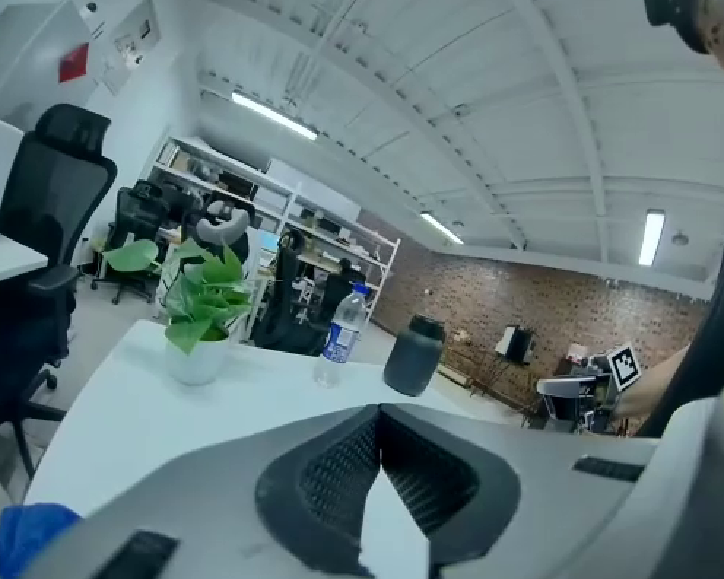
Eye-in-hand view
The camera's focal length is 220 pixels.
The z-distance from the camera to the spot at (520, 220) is 300.2 centimeters.
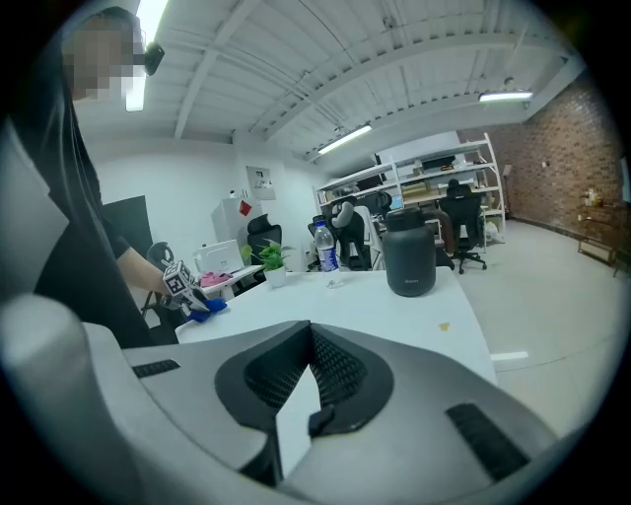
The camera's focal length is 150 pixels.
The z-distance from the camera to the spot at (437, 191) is 220.8 centimeters.
